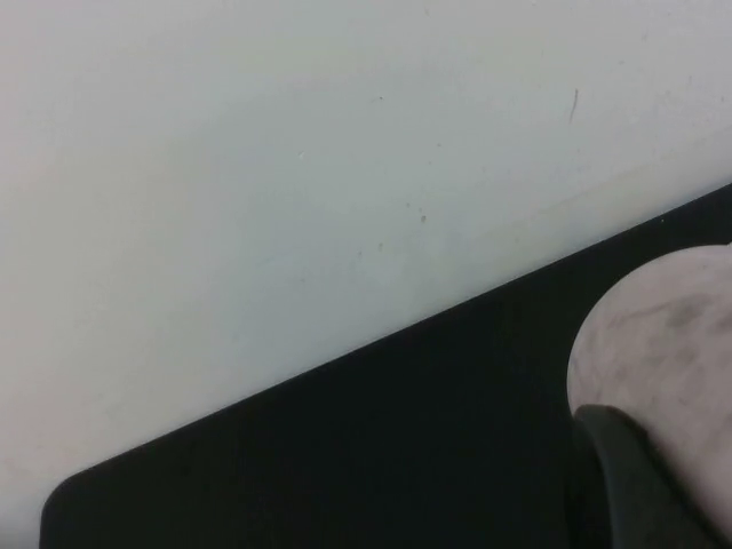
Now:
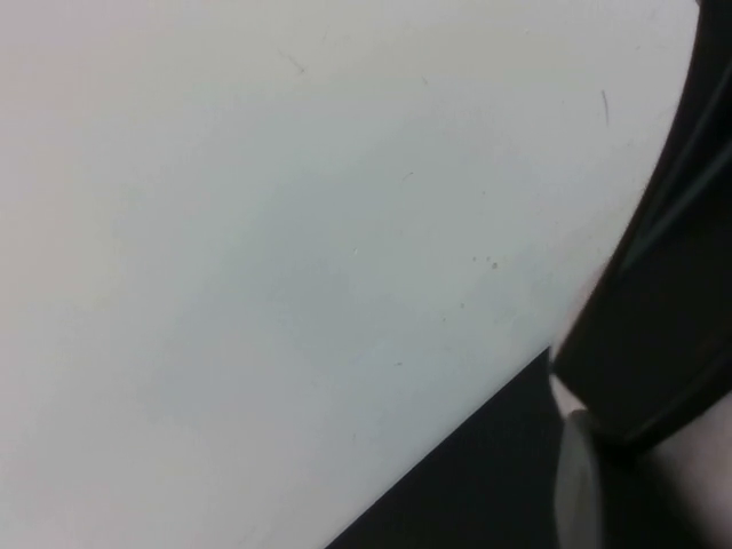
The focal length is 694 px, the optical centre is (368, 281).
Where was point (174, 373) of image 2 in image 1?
[101, 198]
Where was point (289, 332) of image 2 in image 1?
[232, 202]
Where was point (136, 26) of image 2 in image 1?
out of view
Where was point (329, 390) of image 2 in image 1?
[248, 274]
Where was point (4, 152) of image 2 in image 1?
out of view
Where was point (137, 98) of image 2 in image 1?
out of view
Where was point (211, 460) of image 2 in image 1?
[106, 299]
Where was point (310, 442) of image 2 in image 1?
[211, 316]
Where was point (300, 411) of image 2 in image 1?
[212, 283]
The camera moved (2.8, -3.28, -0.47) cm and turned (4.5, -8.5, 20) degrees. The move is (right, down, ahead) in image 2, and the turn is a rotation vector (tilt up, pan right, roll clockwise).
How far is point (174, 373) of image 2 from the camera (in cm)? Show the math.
In image 1: (101, 198)
Lens distortion: small
Corrected for the turn = (101, 198) rotated by (-4.5, 8.5, -20) degrees = (210, 329)
Parallax in y = 329 - 373 = -44 px
Pixels from centre = 329 - 281 = 48 px
Depth = (focal length * move down - pixels from centre * move ahead) / parallax = (694 * (-3.28) - 48 * (-0.47)) / (-44) = (-2276.32 - (-22.56)) / (-44) = -2253.76 / (-44) = 51.2 cm
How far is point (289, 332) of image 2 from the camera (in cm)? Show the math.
In image 1: (232, 202)
Lens distortion: small
Corrected for the turn = (232, 202) rotated by (-4.5, 8.5, -20) degrees = (326, 289)
Parallax in y = 289 - 332 = -43 px
Pixels from centre = 289 - 281 = 8 px
Depth = (focal length * move down - pixels from centre * move ahead) / parallax = (694 * (-3.28) - 8 * (-0.47)) / (-43) = (-2276.32 - (-3.76)) / (-43) = -2272.56 / (-43) = 52.9 cm
